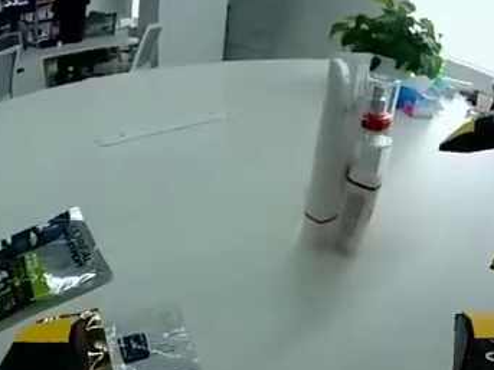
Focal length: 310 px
Which of the shorter white bottle seen at [370, 160] or the plant would a ball rolled straight from the camera at constant speed hit first, if aimed at each in turn?
Answer:
The shorter white bottle
If the robot collected items in top-down order as shown in the photo, which of the plant or the shorter white bottle seen at [370, 160] would be collected later?
Answer:
The shorter white bottle
